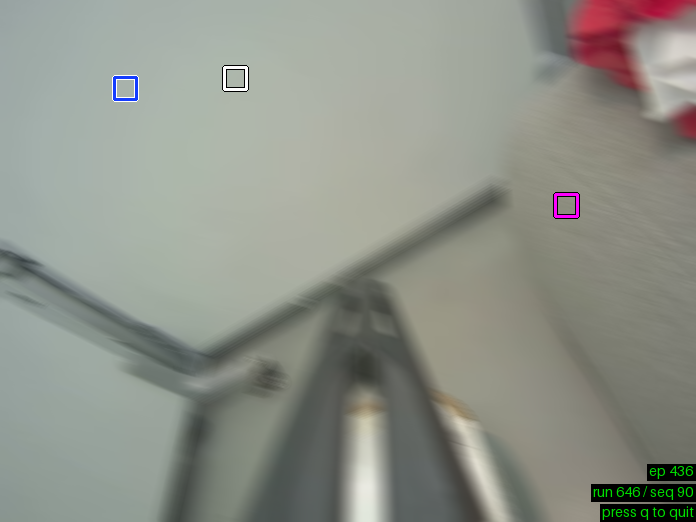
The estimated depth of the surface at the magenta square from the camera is 26.2 cm.
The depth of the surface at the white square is 53.0 cm.
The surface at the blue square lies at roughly 52.0 cm from the camera.
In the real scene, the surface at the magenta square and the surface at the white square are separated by 48.5 cm, point to point.
